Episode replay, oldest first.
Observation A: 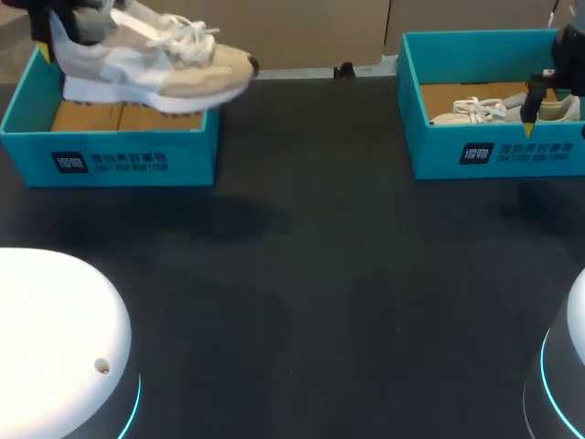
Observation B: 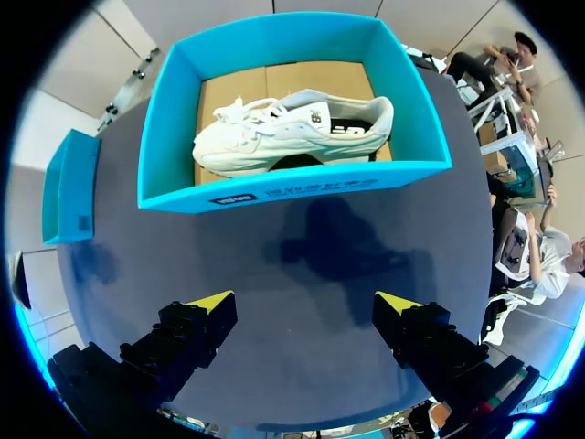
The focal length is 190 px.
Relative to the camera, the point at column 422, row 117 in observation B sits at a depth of 192 millimetres.
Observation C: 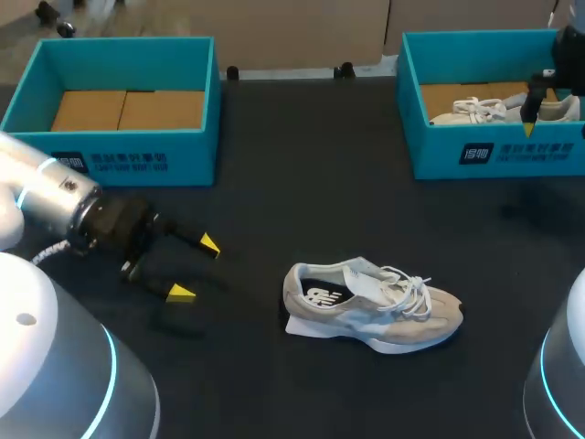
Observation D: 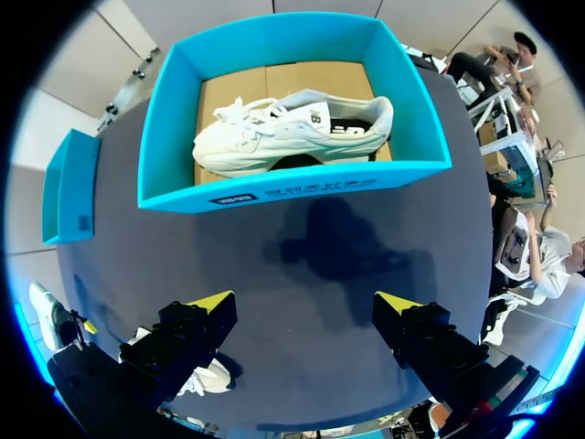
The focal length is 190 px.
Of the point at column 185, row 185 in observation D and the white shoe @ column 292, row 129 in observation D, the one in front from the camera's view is the white shoe @ column 292, row 129 in observation D.
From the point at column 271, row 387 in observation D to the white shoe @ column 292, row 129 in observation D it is 479 millimetres.
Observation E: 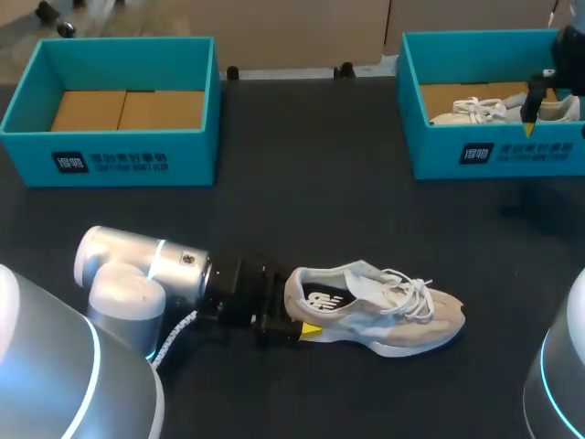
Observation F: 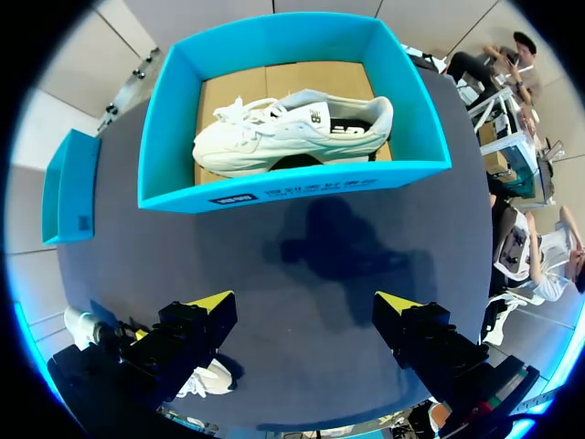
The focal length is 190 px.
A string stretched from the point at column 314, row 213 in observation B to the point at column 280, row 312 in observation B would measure 178 millimetres.
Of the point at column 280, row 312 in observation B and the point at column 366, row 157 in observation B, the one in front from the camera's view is the point at column 366, row 157 in observation B.
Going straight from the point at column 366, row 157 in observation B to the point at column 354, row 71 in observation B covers 235 millimetres.
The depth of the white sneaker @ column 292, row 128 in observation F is 191 millimetres.
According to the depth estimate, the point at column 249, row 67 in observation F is 288 millimetres from the camera.
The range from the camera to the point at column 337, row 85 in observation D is 300 millimetres.
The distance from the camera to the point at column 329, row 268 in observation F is 307 millimetres.
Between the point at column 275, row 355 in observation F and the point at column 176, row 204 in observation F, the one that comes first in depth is the point at column 176, row 204 in observation F.
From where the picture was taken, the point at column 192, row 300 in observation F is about 300 millimetres away.
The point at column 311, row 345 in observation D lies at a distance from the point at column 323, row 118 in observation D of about 367 millimetres.
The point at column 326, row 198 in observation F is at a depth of 306 millimetres.
